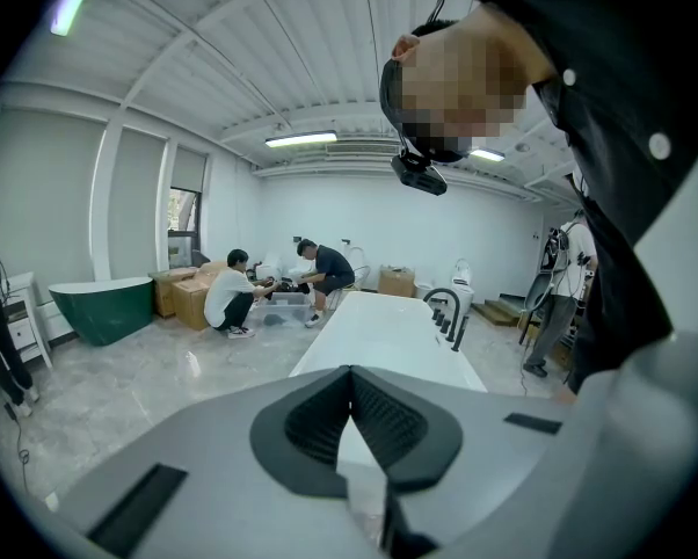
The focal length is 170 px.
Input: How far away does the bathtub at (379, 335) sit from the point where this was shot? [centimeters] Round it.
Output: About 98 cm
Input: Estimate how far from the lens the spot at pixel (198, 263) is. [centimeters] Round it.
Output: About 219 cm
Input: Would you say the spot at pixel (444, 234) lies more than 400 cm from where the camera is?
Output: No
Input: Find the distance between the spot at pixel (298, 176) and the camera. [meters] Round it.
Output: About 3.55 m
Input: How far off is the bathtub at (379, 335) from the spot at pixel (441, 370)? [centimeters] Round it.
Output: About 38 cm
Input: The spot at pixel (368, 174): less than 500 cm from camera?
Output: Yes
